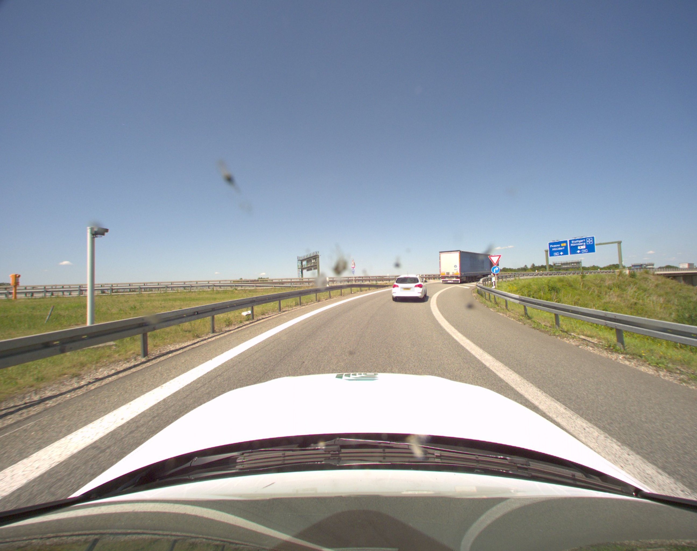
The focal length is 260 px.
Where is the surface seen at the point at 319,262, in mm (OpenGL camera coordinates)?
(-10235, 3502, -78703)

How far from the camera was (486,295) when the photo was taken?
1700 cm

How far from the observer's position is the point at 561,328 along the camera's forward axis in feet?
23.1

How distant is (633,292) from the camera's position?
4412 centimetres

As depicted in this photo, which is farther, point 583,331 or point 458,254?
point 458,254

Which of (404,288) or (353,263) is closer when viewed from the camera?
(404,288)

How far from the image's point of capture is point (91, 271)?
5.71 meters

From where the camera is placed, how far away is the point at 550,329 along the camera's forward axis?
23.4 feet

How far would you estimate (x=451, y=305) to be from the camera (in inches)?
483

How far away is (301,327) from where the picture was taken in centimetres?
720

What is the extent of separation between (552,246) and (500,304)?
75753mm

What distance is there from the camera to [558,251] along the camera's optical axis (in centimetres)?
7022

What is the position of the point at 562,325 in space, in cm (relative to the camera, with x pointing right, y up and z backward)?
(609, -148, -758)

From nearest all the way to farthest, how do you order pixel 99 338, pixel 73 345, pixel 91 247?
pixel 73 345 < pixel 99 338 < pixel 91 247

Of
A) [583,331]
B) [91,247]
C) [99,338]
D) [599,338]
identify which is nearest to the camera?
[99,338]

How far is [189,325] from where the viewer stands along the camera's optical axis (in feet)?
26.4

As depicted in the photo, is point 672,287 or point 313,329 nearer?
point 313,329

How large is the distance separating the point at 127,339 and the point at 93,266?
1.73m

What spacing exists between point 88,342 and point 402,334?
576 centimetres

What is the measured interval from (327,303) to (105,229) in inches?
341

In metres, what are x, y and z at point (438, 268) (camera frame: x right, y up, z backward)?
(10.59, 0.70, -32.32)

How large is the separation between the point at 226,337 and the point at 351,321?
358 cm

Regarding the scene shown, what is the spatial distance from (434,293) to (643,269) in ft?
264
